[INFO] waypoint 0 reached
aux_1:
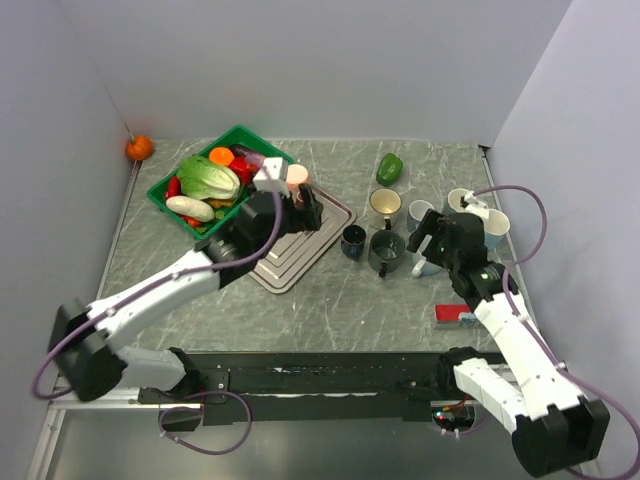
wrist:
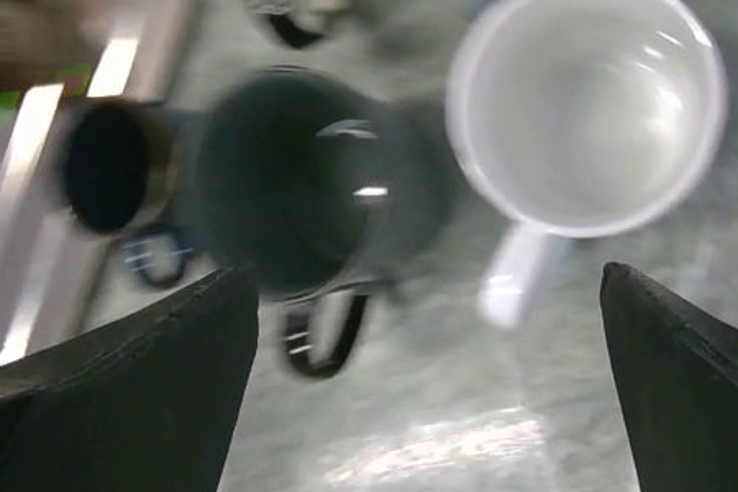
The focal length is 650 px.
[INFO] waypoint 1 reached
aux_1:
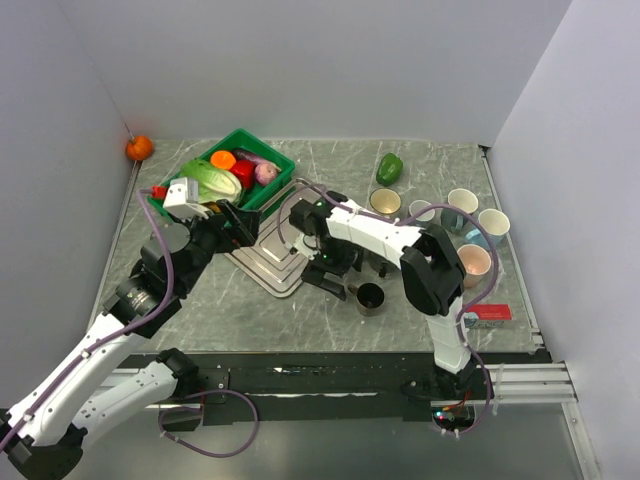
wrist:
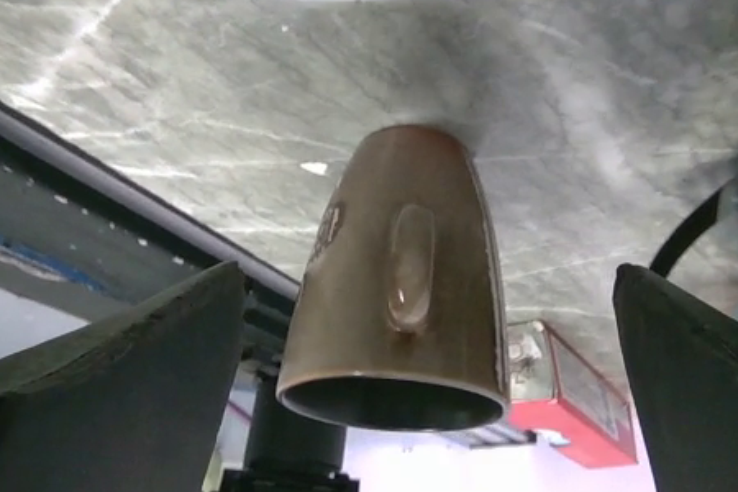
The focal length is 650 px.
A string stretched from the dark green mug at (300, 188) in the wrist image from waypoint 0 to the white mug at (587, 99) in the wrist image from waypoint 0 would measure 15 cm.
